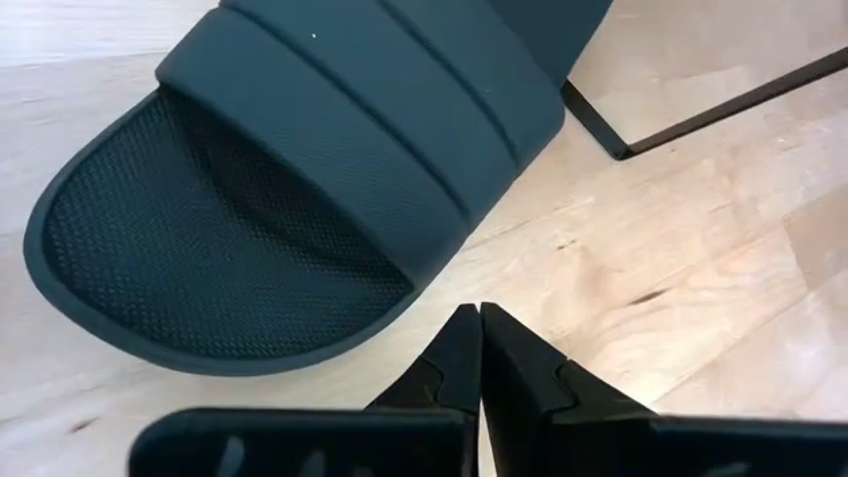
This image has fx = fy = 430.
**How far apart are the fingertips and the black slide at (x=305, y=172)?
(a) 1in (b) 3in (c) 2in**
c

